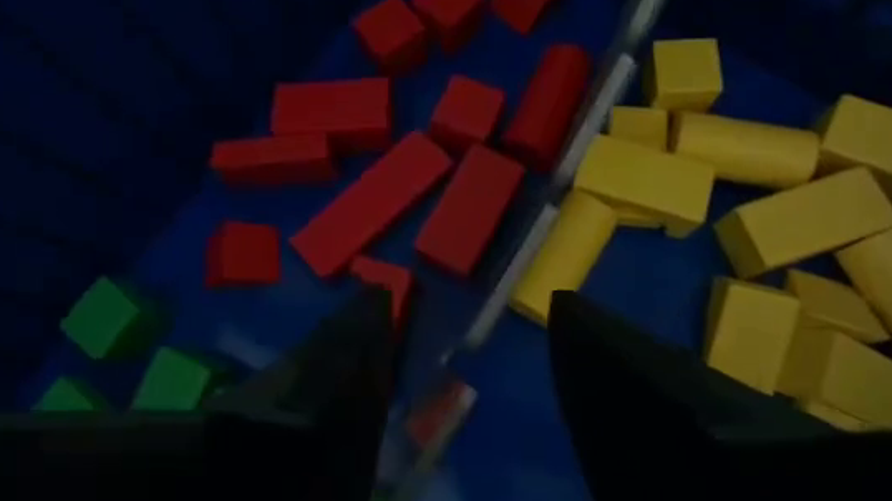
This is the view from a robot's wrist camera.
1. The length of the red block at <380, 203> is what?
A ruler laid along the red block at <380, 203> would read about 4 in.
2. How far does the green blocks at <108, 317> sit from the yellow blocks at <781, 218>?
The actual distance between the yellow blocks at <781, 218> and the green blocks at <108, 317> is close to 12 in.
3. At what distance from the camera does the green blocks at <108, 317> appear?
From where the picture was taken, the green blocks at <108, 317> are about 10 in away.
